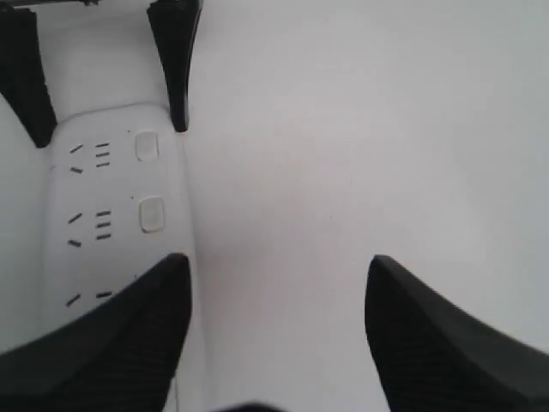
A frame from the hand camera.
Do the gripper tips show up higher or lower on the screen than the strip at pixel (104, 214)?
lower
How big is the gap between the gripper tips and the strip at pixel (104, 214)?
around 14 cm
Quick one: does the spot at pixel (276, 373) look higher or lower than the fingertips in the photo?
lower
